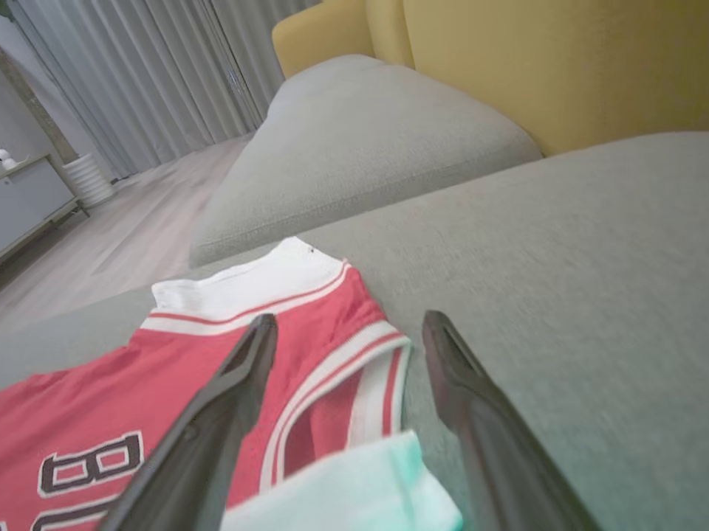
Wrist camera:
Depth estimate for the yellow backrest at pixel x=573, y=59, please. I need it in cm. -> It's about 44.8 cm away.
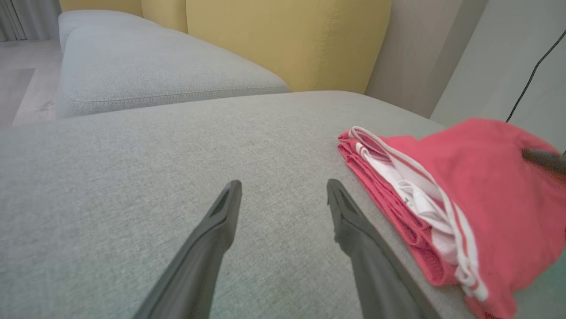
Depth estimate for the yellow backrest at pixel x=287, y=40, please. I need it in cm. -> It's about 68.2 cm away.
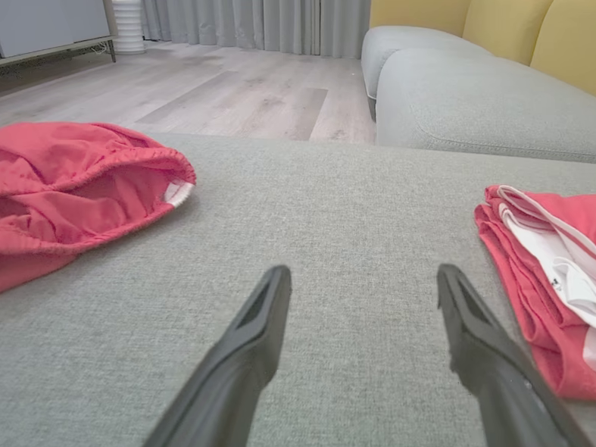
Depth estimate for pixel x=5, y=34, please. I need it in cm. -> It's about 190.6 cm away.
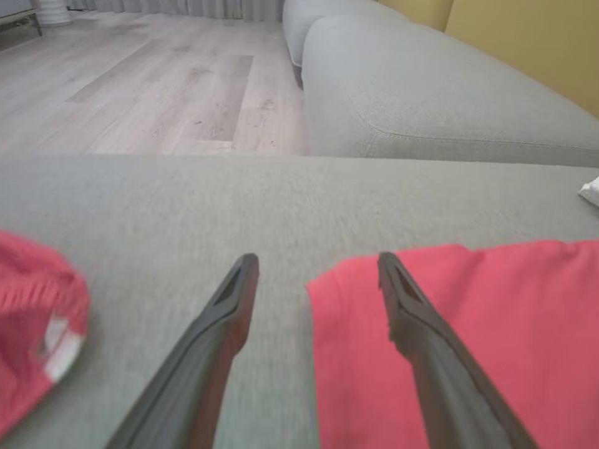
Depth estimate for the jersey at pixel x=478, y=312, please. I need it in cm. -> It's about 16.2 cm away.
